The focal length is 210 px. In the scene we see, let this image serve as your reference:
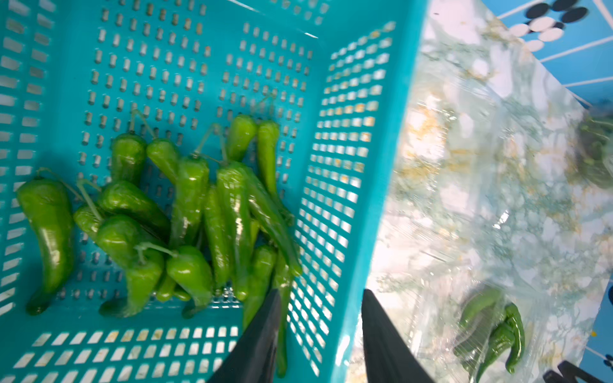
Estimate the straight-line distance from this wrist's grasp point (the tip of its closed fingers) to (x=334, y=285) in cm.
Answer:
7.2

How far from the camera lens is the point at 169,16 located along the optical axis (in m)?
0.178

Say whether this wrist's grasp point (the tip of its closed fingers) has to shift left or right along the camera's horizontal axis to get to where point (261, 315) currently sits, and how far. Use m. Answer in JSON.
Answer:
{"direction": "left", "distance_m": 0.019}

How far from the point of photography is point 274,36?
207 mm

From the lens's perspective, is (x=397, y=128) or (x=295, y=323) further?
(x=295, y=323)

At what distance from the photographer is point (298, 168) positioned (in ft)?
0.761

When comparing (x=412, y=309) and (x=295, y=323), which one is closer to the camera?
(x=295, y=323)

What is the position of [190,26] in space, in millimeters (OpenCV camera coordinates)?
(-108, -125, 184)

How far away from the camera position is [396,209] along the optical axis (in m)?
0.284

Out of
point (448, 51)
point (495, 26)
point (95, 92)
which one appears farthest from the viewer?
point (495, 26)

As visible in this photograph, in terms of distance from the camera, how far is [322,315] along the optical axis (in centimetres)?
16.8

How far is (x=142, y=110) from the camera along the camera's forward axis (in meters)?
0.180

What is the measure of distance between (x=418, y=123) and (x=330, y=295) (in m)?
0.227

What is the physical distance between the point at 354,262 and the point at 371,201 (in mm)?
41

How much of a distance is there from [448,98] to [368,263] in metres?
0.258

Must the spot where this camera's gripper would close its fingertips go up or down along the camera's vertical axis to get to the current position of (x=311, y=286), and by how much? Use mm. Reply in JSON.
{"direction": "down", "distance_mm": 36}

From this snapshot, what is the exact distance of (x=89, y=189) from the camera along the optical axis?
17.0 cm

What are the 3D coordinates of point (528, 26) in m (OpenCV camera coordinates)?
(0.303, -0.206, 0.304)

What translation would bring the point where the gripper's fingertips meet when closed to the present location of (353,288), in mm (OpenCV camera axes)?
(26, 19, 52)

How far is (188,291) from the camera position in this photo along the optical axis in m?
0.163

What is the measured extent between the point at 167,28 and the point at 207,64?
0.121 ft

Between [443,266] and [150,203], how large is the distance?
0.375m

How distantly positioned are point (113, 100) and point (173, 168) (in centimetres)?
7.1

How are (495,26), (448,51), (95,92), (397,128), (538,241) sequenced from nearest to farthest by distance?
(397,128), (95,92), (448,51), (495,26), (538,241)

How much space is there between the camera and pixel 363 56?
176 millimetres

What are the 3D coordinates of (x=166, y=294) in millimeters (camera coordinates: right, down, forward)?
(-115, 82, 165)

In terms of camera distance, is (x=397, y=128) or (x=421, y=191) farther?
(x=421, y=191)
